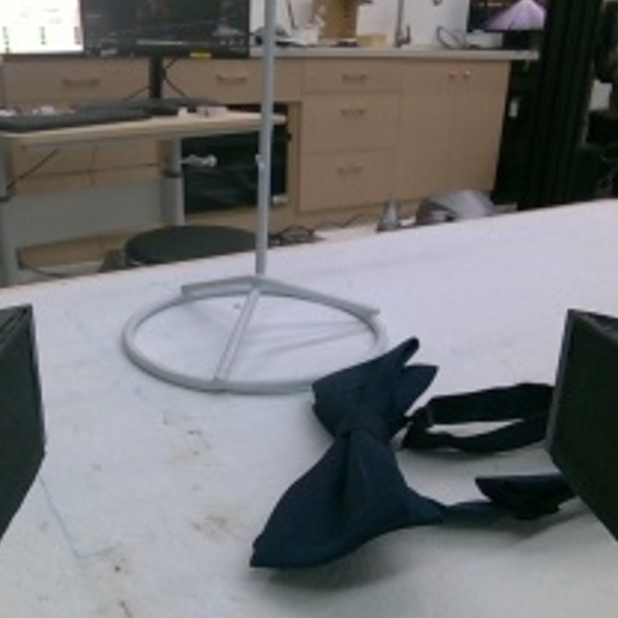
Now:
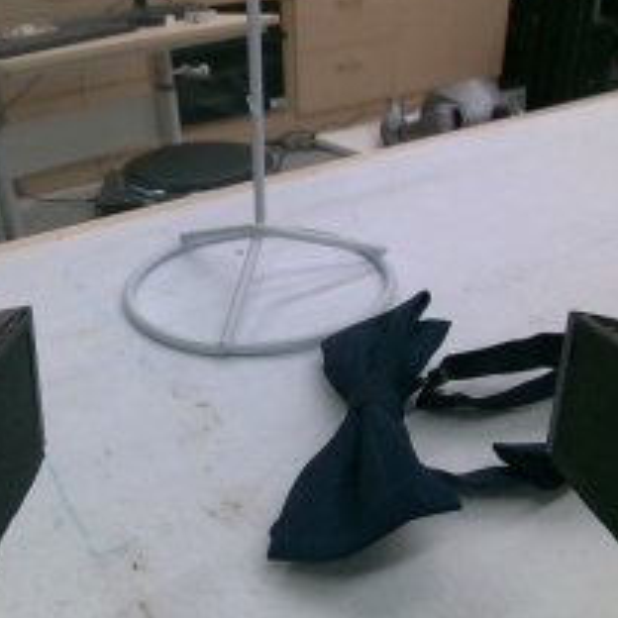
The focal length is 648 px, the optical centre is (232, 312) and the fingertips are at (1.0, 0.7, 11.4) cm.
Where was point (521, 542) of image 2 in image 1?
[501, 569]
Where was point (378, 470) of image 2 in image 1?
[364, 485]
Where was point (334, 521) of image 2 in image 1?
[317, 532]
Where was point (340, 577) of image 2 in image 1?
[321, 590]
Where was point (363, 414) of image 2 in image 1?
[351, 438]
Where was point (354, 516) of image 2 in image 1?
[338, 526]
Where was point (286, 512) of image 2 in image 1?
[270, 525]
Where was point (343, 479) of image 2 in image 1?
[328, 496]
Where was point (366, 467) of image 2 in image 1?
[352, 484]
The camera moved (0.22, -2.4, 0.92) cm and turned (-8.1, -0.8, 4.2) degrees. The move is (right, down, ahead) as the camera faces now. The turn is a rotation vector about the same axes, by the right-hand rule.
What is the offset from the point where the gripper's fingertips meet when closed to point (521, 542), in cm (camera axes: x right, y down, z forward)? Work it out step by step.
Match in image 1: (501, 569)
Lens distortion: small
With the camera's turn undone = (501, 569) rotated by (8.1, 0.8, -4.2) degrees = (514, 450)
Shift in y = 450 - 542 = -92 px
Pixels from centre = 450 - 312 = 138 px
Depth = (focal length × move down - pixels from centre × move ahead) / shift = (648 × (-2.4) - 138 × 0.92) / (-92) = (-1555.2 - 126.96) / (-92) = -1682.16 / (-92) = 18.3 cm
Right of the camera = (x - centre x) × depth / focal length = (521 - 232) × 18.3 / 648 = 8.2 cm
Down from the camera = (y - centre y) × depth / focal length = (542 - 312) × 18.3 / 648 = 6.5 cm
From the fingertips = (right, down, depth) - fingertips = (8.2, 6.5, 18.3) - (1.0, 0.7, 11.4) = (7.2, 5.8, 6.9) cm
Between the fingers? no
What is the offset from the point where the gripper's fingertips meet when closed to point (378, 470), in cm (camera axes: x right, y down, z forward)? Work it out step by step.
Match in image 1: (364, 485)
Lens distortion: small
With the camera's turn undone = (364, 485) rotated by (8.1, 0.8, -4.2) degrees = (379, 380)
Shift in y = 380 - 470 = -90 px
Pixels from centre = 380 - 312 = 68 px
Depth = (focal length × move down - pixels from centre × move ahead) / shift = (648 × (-2.4) - 68 × 0.92) / (-90) = (-1555.2 - 62.56) / (-90) = -1617.76 / (-90) = 18.0 cm
Right of the camera = (x - centre x) × depth / focal length = (378 - 232) × 18.0 / 648 = 4.1 cm
Down from the camera = (y - centre y) × depth / focal length = (470 - 312) × 18.0 / 648 = 4.4 cm
From the fingertips = (right, down, depth) - fingertips = (4.1, 4.4, 18.0) - (1.0, 0.7, 11.4) = (3.1, 3.7, 6.6) cm
Between the fingers? no
